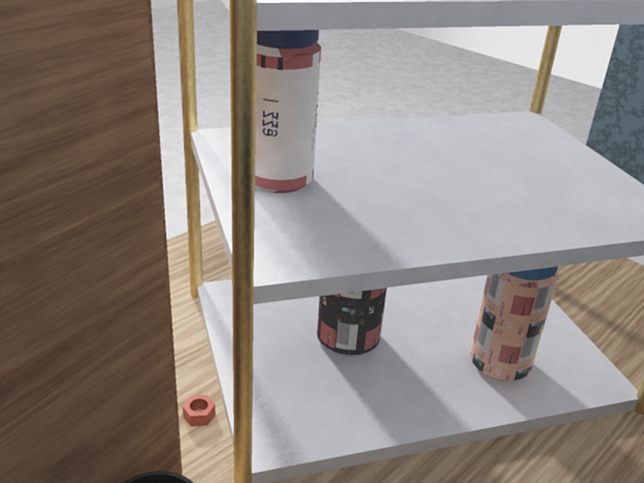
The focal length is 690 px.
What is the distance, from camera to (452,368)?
0.692m

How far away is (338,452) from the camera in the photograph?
1.940 feet

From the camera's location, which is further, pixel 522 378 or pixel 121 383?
pixel 522 378

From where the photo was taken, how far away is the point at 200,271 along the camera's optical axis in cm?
77.6

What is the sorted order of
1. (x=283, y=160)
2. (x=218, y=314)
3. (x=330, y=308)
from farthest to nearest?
1. (x=218, y=314)
2. (x=330, y=308)
3. (x=283, y=160)

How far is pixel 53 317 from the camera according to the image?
1.292 ft

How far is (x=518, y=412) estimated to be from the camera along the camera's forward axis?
645mm

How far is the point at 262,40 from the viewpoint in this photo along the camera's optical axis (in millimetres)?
521

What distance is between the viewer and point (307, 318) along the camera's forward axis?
0.747 meters

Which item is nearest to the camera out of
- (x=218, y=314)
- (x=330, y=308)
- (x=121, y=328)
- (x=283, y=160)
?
(x=121, y=328)

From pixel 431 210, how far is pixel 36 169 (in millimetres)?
327

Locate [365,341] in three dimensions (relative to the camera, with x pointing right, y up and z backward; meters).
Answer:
(0.043, -0.099, -0.687)

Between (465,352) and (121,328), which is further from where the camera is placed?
(465,352)

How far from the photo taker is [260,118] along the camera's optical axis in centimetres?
55.0

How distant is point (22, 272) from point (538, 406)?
1.582 feet

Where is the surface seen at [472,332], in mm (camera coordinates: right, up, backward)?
(162, -97, -744)

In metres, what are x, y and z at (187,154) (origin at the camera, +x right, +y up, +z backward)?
(-0.136, 0.088, -0.698)

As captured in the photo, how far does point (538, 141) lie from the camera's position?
0.721 meters

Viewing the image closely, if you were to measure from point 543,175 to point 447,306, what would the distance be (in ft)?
0.652

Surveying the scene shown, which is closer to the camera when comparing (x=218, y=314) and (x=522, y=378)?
(x=522, y=378)

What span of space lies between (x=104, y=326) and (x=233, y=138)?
14.3 centimetres

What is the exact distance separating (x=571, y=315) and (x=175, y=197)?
88.78 inches

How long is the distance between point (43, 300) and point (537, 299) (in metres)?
0.422
